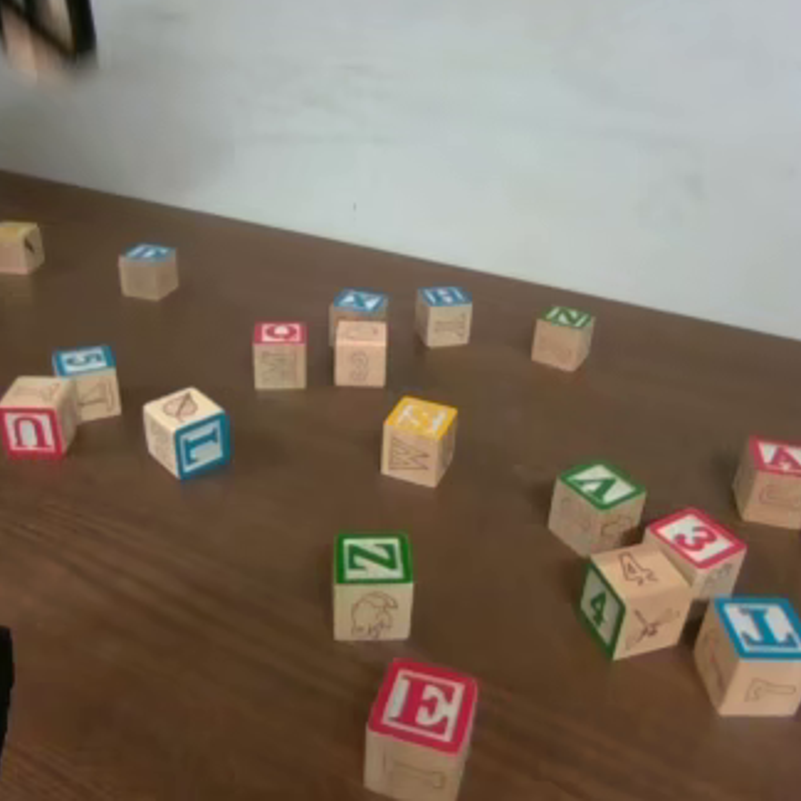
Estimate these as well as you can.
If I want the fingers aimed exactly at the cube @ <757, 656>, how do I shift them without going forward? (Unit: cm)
Right: 13.1cm; down: 14.4cm
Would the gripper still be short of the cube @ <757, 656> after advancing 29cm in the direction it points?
No
